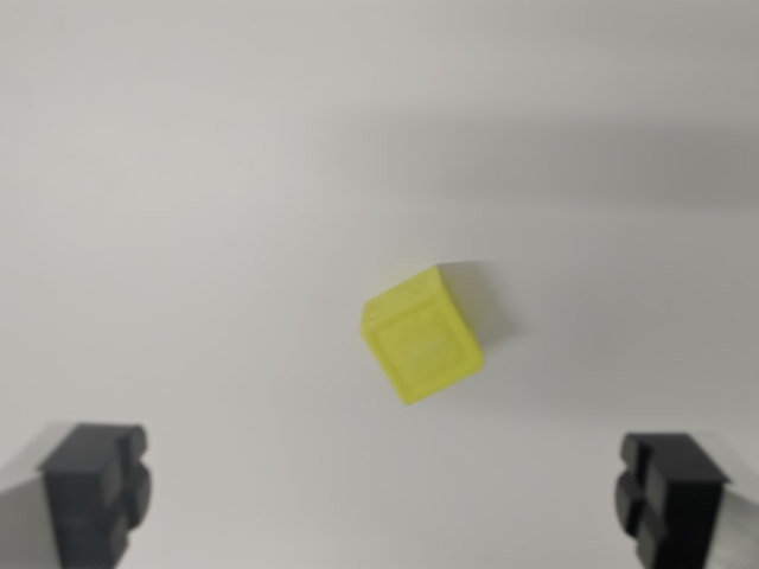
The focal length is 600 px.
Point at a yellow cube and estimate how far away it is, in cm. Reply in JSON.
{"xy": [415, 331], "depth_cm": 33.6}
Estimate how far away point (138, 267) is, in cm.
38.1
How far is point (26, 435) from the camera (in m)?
0.412
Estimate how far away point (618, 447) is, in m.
0.405
